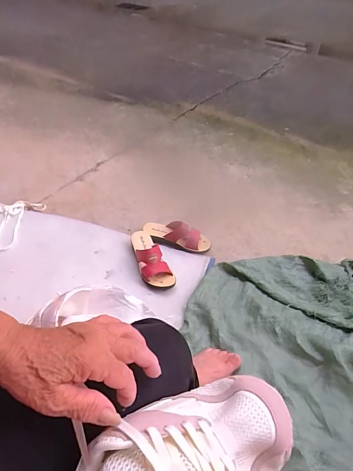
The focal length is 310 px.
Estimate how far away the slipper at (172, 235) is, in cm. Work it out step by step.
Opposite edges: (143, 225), (210, 247)
True size across the line of sight ≈ 23.6 cm
Size in the image = √((210 - 143)² + (247 - 225)²) = 71 px
Depth = focal length × true size / size in the image = 310 × 23.6 / 71 = 103.0 cm
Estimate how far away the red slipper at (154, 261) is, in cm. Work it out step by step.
Opposite edges: (135, 232), (165, 288)
True size across the line of sight ≈ 19.6 cm
Size in the image = √((165 - 135)² + (288 - 232)²) = 64 px
Depth = focal length × true size / size in the image = 310 × 19.6 / 64 = 94.9 cm
